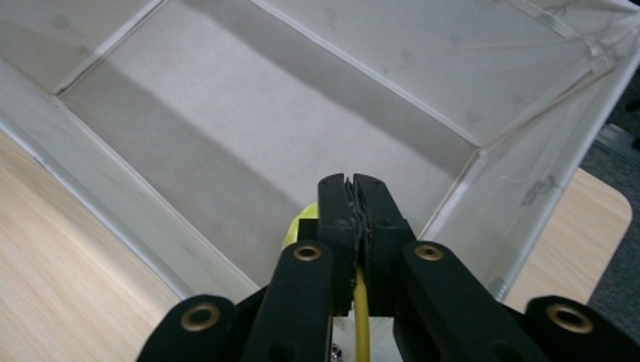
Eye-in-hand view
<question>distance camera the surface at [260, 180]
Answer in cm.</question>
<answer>36.4 cm</answer>
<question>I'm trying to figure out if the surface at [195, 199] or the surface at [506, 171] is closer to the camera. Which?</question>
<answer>the surface at [506, 171]</answer>
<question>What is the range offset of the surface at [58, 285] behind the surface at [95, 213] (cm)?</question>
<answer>18.4 cm</answer>
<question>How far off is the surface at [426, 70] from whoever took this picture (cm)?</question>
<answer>33.6 cm</answer>
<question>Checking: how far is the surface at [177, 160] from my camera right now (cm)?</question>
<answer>37.4 cm</answer>
